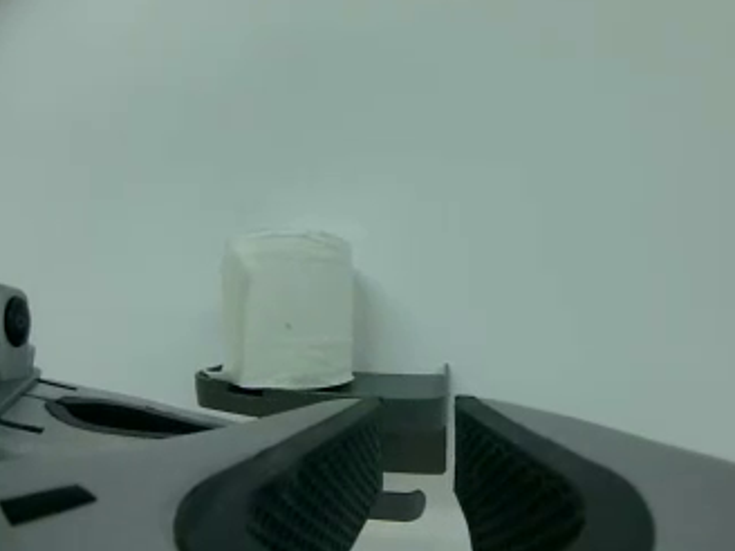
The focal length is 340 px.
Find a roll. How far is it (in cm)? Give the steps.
Pixel: (292, 312)
Edge pixels: (287, 231), (287, 393)
Apparent size = 393 - 231 = 162 px
Actual size ≈ 9.8 cm
Distance = focal length × actual size / apparent size = 340 × 9.8 / 162 = 20.6 cm
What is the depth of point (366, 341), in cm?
27.4
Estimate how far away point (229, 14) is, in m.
0.363
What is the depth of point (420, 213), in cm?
29.2
